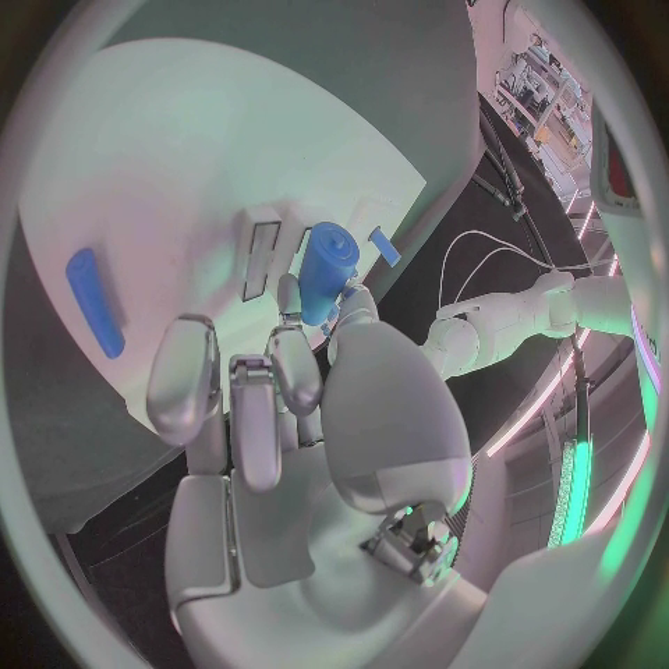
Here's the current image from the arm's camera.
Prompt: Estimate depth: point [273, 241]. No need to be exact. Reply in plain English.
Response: It's 11 cm away.

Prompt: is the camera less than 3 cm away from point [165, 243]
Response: no

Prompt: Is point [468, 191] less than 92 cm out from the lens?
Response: yes

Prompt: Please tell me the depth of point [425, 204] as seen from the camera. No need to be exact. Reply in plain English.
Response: About 30 cm from the camera.

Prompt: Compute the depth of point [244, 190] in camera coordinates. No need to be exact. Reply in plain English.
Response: About 8 cm from the camera.

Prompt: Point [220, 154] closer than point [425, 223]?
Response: yes

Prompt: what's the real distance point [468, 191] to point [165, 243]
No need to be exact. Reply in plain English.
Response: That's roughly 76 cm.

